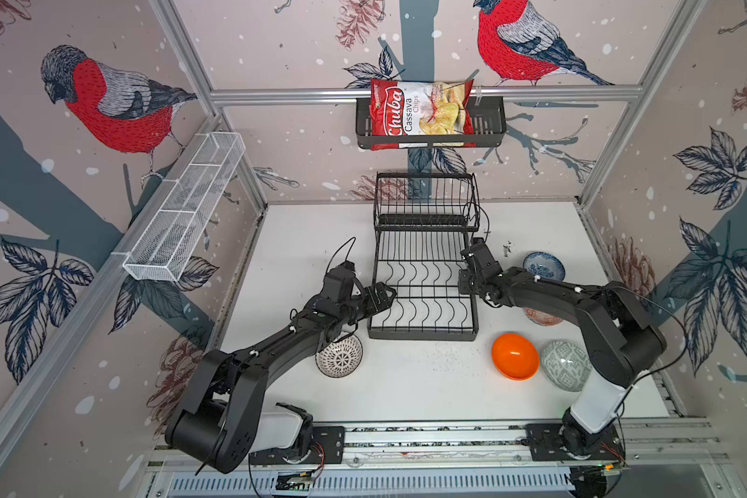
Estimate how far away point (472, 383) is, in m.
0.835
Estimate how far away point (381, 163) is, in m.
1.182
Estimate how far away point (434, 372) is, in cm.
85.1
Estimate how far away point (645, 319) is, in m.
0.504
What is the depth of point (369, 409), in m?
0.804
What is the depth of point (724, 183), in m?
0.717
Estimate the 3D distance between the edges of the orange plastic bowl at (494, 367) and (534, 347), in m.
0.117
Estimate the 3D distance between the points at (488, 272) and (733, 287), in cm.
49.8
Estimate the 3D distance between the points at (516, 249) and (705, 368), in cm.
53.1
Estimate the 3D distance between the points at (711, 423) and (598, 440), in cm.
31.8
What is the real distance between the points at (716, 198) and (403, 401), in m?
0.833
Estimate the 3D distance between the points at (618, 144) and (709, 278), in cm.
49.3
